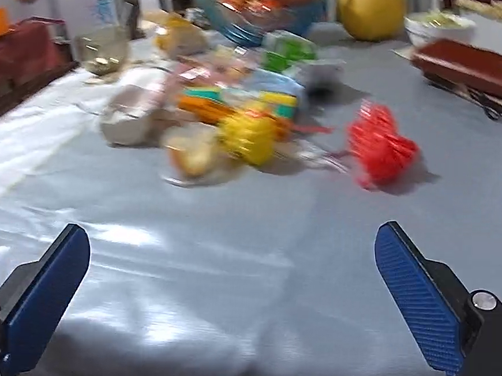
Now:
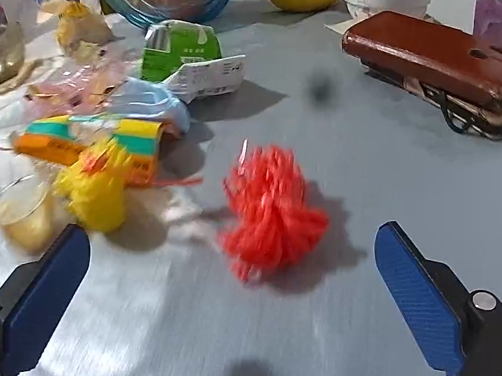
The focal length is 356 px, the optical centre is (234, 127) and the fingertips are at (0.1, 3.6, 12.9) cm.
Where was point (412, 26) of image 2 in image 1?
[461, 48]
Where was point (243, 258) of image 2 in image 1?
[367, 165]
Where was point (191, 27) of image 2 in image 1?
[297, 40]
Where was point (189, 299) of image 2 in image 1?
[332, 196]
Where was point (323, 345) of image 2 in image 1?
[424, 221]
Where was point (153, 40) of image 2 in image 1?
[269, 45]
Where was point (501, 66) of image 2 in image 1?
out of view
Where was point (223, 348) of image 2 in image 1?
[361, 221]
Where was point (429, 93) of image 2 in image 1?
[473, 95]
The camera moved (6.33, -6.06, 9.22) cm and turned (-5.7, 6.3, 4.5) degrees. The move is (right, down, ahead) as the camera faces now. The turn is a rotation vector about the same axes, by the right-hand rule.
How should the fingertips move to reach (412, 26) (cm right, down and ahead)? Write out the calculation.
Match in image 1: (461, 48)
Lens distortion: too large to triangulate
Depth by eye ≈ 28.4 cm
Right of the camera ≈ 16.0 cm
Down from the camera ≈ -9.1 cm
From the fingertips = (right, down, depth) − fingertips = (16.0, -9.1, 28.4) − (0.1, 3.6, 12.9) = (15.9, -12.7, 15.5) cm
Between the fingers? no
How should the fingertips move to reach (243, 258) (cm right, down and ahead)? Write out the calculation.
Match in image 1: (367, 165)
Lens distortion: small
Corrected for the turn = (367, 165) rotated by (5.7, -6.3, -4.5) degrees = (325, 120)
Shift in y = 120 − 258 = -138 px
Pixels from centre = 120 − 127 = -7 px
Depth = (focal length × move down − pixels from centre × move ahead) ÷ shift = (356 × (-6.06) − (-7) × 9.22) ÷ (-138) = (-2157.36 − (-64.54)) ÷ (-138) = -2092.82 ÷ (-138) = 15.2 cm
Right of the camera ≈ 0.4 cm
Down from the camera ≈ 5.9 cm
From the fingertips = (right, down, depth) − fingertips = (0.4, 5.9, 15.2) − (0.1, 3.6, 12.9) = (0.3, 2.3, 2.3) cm
Between the fingers? no
